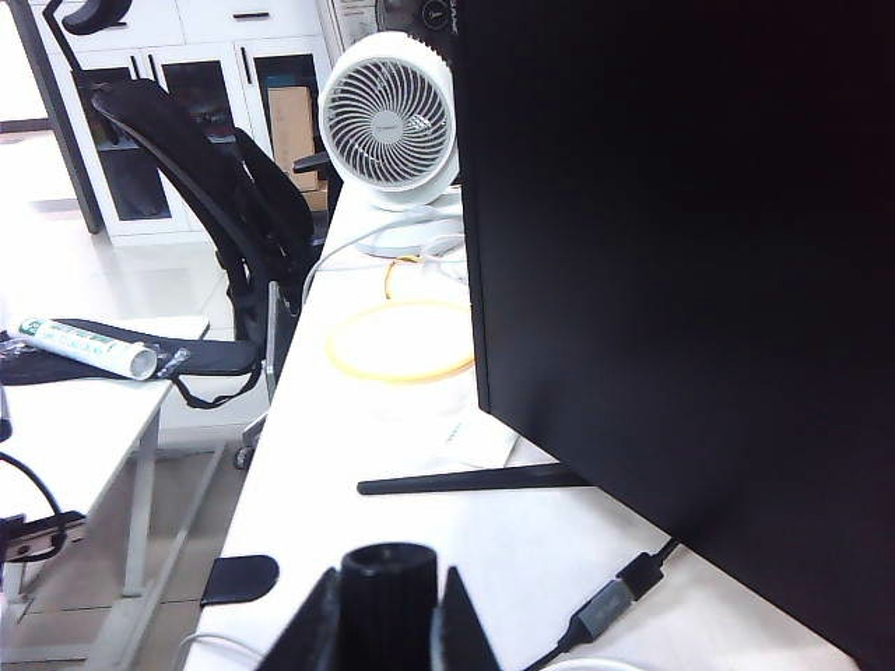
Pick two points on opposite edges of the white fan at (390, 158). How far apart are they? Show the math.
Physical span ≈ 32.1 cm
Edges: (380, 32), (398, 255)
Span in the image = √((398 − 380)² + (255 − 32)²) = 224 px
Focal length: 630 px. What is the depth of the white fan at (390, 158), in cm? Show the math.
Distance from the camera = focal length × physical span / span in the image = 630 × 32.1 / 224 = 90.3 cm
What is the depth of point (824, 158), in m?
0.251
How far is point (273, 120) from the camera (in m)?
2.975
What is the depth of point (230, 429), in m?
1.794
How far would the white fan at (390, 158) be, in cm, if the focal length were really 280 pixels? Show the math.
Distance from the camera = focal length × physical span / span in the image = 280 × 32.1 / 224 = 40.1 cm
